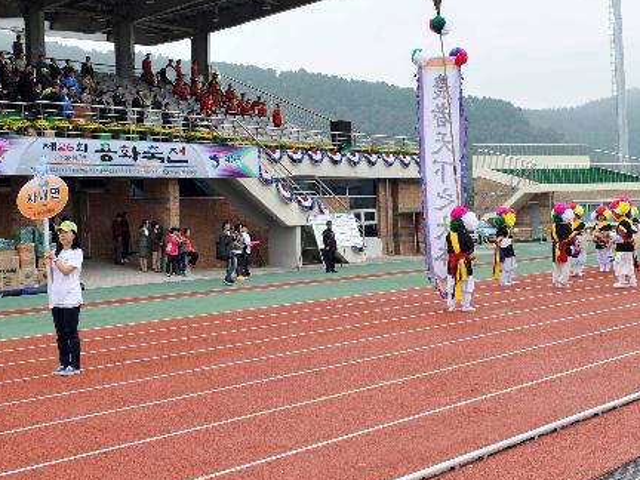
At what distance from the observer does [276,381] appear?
447 inches

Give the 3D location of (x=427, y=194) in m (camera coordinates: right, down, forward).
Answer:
(2.00, -0.84, 18.71)

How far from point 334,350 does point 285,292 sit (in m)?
10.4

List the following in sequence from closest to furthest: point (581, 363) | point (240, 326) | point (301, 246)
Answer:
point (581, 363) → point (240, 326) → point (301, 246)

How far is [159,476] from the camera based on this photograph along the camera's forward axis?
7493 millimetres

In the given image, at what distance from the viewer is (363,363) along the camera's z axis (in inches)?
488

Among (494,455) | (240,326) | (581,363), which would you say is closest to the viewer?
(494,455)

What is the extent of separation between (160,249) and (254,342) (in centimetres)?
1648

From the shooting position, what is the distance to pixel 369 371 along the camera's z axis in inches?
465

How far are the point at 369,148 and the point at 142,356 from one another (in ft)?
86.9

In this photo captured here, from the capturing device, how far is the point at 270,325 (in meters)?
17.1

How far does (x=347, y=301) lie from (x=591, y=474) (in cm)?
1406

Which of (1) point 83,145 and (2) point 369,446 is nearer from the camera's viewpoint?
(2) point 369,446

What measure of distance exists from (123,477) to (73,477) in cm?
38

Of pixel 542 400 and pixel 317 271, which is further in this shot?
pixel 317 271

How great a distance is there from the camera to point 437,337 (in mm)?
14629

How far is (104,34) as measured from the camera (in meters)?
44.4

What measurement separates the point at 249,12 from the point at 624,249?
25.8m

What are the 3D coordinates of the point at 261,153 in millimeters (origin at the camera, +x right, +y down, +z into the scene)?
(-1904, -2842, 33187)

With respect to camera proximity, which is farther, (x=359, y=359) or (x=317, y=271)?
(x=317, y=271)

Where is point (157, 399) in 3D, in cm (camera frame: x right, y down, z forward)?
(-166, 163, 1059)

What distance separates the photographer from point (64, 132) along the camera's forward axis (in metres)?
27.7

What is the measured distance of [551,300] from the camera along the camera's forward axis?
19.7 metres
